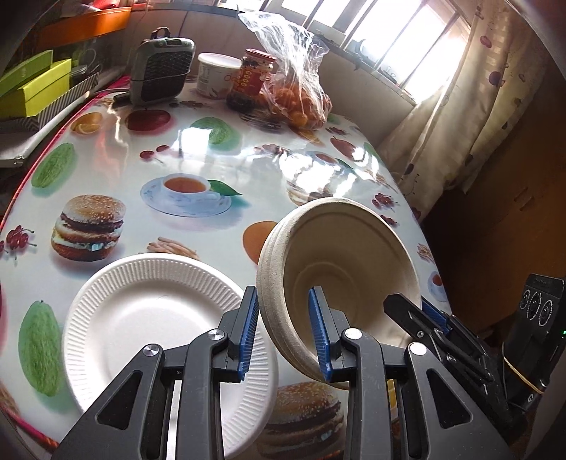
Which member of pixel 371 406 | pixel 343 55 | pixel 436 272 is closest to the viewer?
pixel 371 406

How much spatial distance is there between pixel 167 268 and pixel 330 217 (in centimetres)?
14.1

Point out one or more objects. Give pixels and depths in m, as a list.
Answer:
- tan paper bowl (340, 269): 0.178 m

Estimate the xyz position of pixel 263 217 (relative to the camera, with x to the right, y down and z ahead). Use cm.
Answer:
(-2.2, -2.4, 26.0)

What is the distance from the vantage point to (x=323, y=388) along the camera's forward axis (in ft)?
0.57

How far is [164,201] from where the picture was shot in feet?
0.70

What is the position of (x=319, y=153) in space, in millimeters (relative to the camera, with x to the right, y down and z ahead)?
(77, -170, 414)

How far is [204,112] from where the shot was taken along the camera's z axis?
0.34 m

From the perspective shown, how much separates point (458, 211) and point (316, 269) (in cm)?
104.3

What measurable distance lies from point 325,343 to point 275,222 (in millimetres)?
199

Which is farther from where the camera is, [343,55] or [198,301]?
[343,55]

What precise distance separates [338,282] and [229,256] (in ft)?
0.36

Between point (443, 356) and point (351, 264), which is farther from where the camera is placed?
point (351, 264)

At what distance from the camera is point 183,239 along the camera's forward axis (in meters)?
0.20

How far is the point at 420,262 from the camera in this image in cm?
35.4

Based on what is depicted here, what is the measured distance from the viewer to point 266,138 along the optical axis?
0.36m

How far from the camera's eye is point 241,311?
0.10m

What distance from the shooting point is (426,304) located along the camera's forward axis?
0.494 ft
